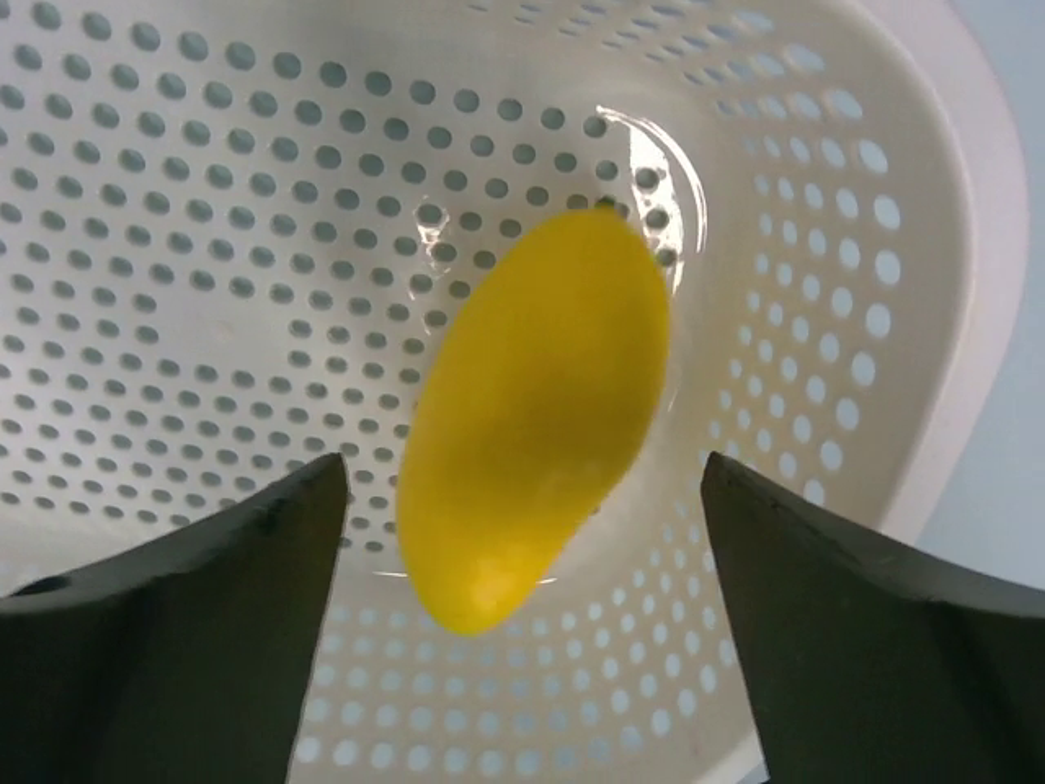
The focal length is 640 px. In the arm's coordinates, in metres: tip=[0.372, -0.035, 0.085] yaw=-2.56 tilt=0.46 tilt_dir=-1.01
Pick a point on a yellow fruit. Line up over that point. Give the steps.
Yellow fruit: pixel (542, 391)
Going straight down, the gripper lands at: (524, 450)
Offset right in the image ≈ 0.004 m
Offset up in the image ≈ 0.014 m
Image right, in the arm's axes = (cos(yaw), sin(yaw)) = (cos(-2.56), sin(-2.56)) = (-0.836, -0.549)
Image up, in the arm's axes = (-sin(yaw), cos(yaw)) = (0.549, -0.836)
Move = offset right × image right + offset up × image up = 0.004 × (-0.836, -0.549) + 0.014 × (0.549, -0.836) = (0.004, -0.014) m
Goal = tip + move = (0.372, -0.035) + (0.004, -0.014) = (0.376, -0.049) m
Distance to move = √(0.004² + (-0.014)²) = 0.015 m
Already lined up (within 0.02 m)? 0.015 < 0.02, so yes
